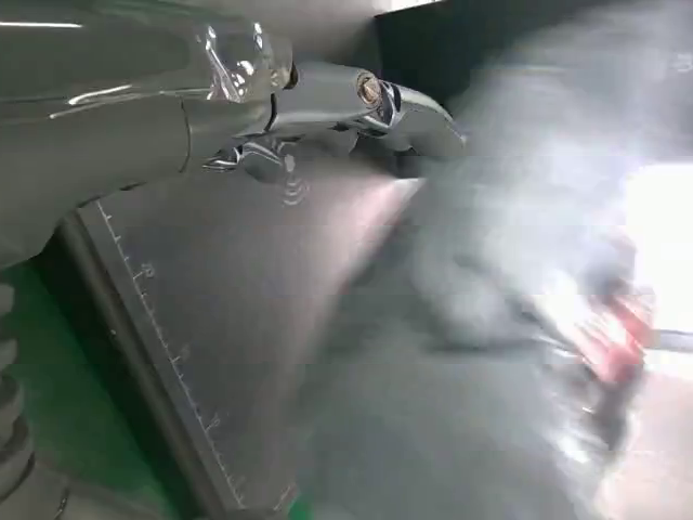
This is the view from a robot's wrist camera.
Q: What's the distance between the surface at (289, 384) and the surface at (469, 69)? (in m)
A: about 0.267 meters
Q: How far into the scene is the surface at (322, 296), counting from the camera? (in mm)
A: about 339 millimeters
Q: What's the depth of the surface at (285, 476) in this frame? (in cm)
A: about 30.2 centimeters
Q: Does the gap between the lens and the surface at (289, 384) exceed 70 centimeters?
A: no
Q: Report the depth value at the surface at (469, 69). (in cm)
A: about 35.4 centimeters
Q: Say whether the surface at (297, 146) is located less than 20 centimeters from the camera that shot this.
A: no
